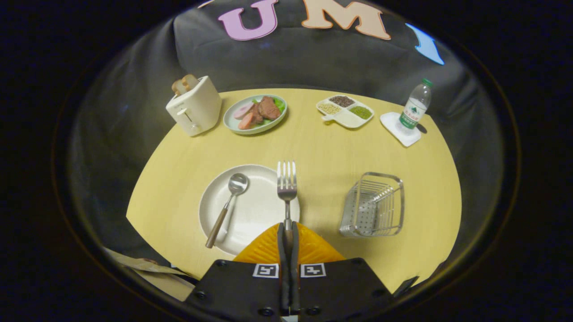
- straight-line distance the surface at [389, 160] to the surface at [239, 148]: 15.5 inches
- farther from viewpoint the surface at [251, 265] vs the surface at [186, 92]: The surface at [186, 92]
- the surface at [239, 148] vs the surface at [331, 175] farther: The surface at [239, 148]
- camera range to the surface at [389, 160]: 11.9 inches
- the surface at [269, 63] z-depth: 19.0 inches
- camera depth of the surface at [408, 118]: 11.1 inches
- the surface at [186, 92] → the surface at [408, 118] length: 25.6 inches
